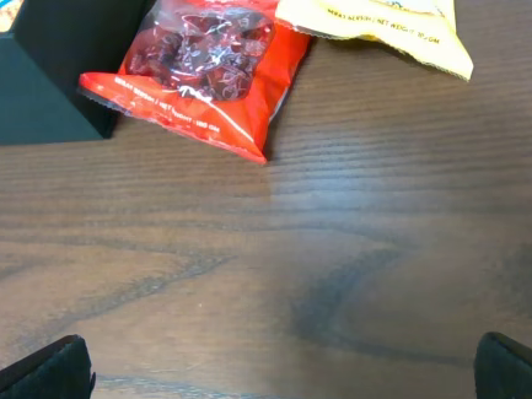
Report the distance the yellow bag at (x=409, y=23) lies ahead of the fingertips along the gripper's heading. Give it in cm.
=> approx. 16.2 cm
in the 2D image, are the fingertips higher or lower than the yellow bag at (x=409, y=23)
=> lower
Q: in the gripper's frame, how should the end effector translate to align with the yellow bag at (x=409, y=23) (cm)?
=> 6.9 cm right, 7.8 cm up
